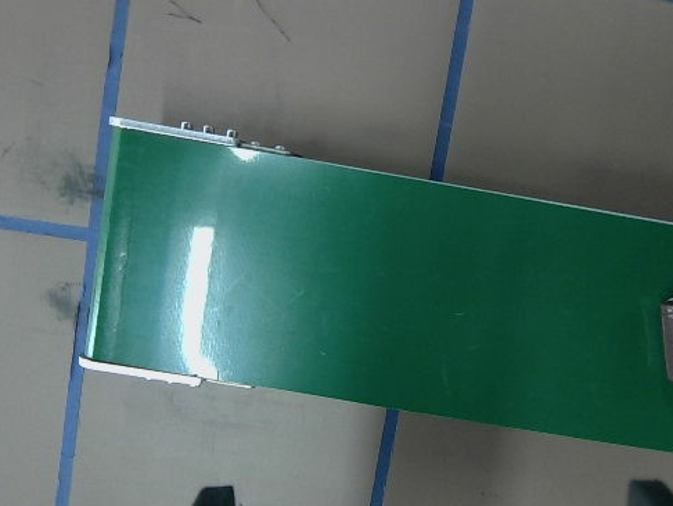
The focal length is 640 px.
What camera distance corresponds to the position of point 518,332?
407mm

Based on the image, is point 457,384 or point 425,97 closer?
point 457,384

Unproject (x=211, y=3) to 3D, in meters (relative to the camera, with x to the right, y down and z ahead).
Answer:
(-0.089, -0.178, 0.467)

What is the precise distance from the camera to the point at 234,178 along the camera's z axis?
0.408 m

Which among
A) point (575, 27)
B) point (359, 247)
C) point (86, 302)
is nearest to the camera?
point (359, 247)

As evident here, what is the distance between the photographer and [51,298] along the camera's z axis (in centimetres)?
49.4

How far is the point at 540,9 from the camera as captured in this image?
1.496ft

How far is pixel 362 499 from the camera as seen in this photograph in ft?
1.633

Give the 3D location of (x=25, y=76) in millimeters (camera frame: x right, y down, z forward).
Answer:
(-223, -127, 479)

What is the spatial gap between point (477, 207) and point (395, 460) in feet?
0.709

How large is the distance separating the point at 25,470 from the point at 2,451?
23 mm

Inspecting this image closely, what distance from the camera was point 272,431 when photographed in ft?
1.627

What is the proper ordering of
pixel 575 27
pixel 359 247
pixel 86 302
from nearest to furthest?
pixel 359 247, pixel 575 27, pixel 86 302

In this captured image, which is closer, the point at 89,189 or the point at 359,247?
the point at 359,247

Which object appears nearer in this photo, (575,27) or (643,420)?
(643,420)

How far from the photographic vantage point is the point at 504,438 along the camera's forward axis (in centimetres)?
48.8

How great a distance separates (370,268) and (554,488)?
9.60 inches

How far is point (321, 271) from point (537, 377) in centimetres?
15.7

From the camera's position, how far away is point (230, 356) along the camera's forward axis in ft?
1.370

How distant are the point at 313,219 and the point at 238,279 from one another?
61 millimetres

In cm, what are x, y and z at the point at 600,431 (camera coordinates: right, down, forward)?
(17.4, 11.8, 41.0)

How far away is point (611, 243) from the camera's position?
40.1 centimetres

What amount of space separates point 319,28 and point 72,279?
26.0cm
